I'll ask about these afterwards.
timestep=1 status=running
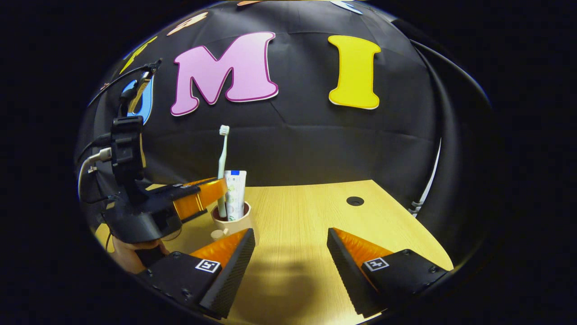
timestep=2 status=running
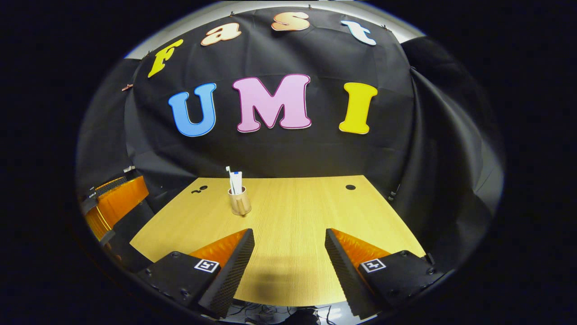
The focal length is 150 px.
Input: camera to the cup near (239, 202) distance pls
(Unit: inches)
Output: 21.5
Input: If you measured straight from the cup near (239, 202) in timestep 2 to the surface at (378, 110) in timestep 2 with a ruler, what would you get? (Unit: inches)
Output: 32.9
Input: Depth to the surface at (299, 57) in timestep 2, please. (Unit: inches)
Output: 19.4
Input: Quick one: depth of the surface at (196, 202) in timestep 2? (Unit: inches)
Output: 24.2
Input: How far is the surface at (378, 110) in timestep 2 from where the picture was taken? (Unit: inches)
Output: 23.5
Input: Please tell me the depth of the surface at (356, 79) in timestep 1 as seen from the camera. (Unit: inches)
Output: 12.7
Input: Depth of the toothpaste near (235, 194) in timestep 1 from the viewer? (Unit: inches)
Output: 10.2
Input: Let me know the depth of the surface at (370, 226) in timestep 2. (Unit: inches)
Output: 16.8
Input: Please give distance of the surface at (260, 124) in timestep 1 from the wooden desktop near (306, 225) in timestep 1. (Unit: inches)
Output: 13.4
